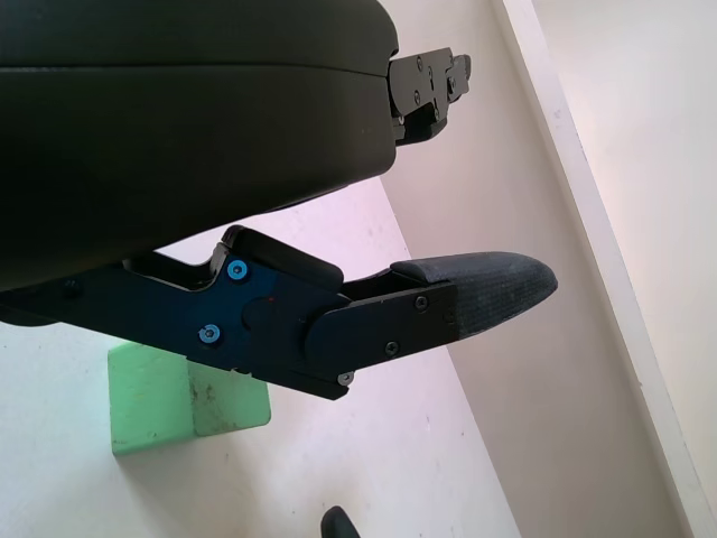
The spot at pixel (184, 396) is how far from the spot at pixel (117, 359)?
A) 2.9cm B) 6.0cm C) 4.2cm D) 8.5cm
C)
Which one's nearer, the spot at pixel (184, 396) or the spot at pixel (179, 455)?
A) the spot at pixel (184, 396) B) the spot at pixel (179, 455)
A)
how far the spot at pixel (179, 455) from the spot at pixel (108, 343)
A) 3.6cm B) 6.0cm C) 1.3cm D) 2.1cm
B)
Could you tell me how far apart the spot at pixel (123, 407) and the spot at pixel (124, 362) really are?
1.8cm.
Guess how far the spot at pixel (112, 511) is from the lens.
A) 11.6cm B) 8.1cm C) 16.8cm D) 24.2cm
C)
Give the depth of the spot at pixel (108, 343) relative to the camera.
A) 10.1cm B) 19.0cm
B)
